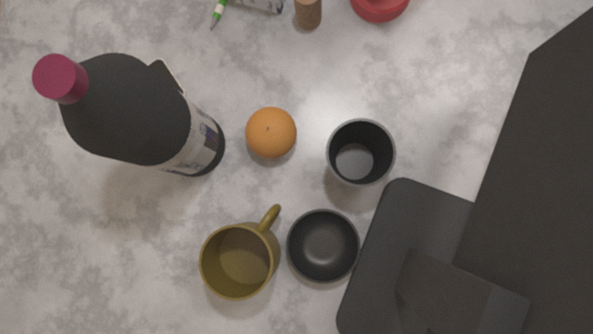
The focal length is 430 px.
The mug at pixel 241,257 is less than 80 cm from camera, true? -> Yes.
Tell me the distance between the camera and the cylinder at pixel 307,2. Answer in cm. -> About 51.8 cm.
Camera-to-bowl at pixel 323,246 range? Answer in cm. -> About 56.1 cm.
